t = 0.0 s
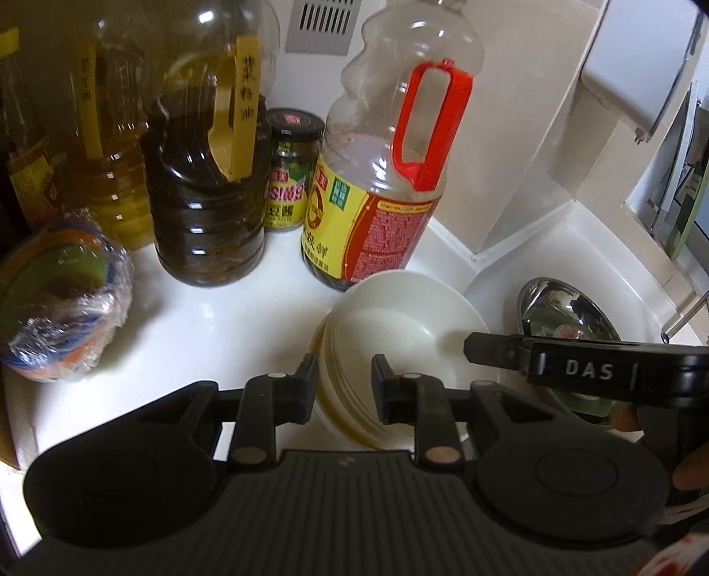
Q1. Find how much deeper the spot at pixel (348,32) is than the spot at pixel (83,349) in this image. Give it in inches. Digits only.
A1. 4.6

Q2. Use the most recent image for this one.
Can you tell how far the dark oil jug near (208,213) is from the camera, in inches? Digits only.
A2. 9.0

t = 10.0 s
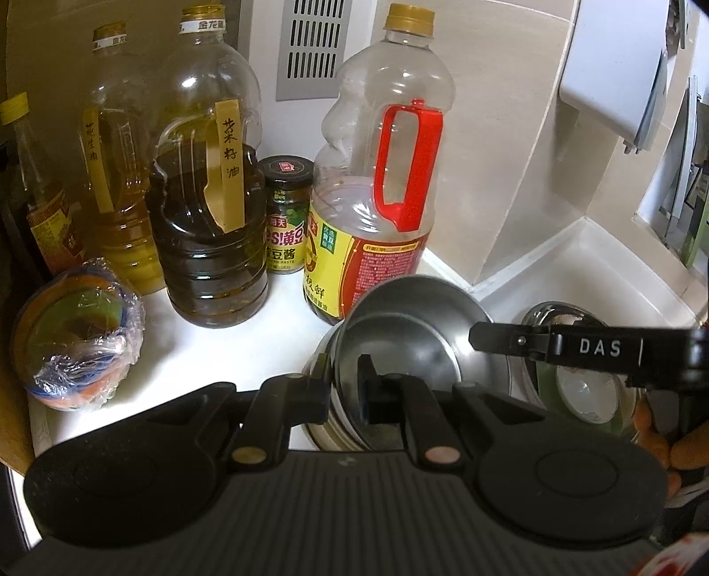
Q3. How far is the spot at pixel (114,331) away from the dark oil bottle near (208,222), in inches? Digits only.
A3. 4.4

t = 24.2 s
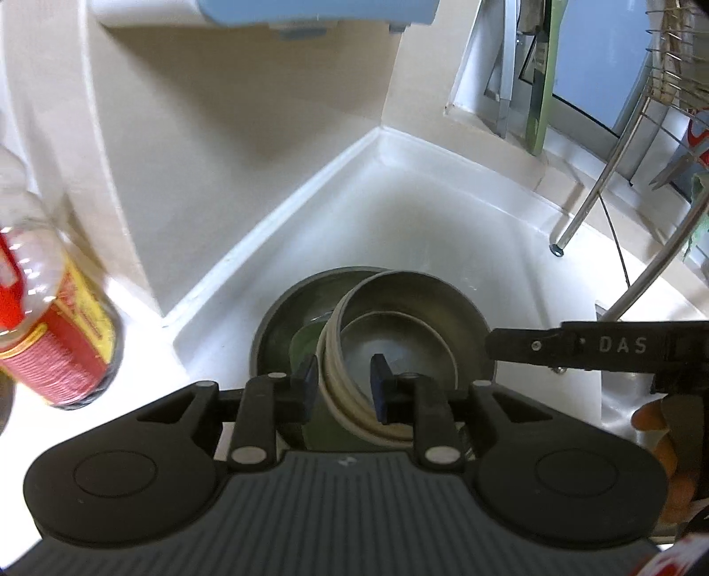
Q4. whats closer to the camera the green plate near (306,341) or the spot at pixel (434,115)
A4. green plate near (306,341)

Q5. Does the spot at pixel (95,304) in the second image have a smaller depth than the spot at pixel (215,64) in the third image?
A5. nope

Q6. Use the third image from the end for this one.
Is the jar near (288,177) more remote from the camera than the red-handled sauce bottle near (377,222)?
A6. yep

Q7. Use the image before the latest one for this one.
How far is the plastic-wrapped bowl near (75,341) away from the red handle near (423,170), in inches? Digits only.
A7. 11.4

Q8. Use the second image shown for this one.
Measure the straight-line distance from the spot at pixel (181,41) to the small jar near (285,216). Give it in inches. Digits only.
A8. 7.8

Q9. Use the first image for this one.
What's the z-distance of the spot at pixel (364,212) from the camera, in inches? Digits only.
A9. 9.7

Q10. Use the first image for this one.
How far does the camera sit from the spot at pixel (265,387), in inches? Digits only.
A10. 3.7

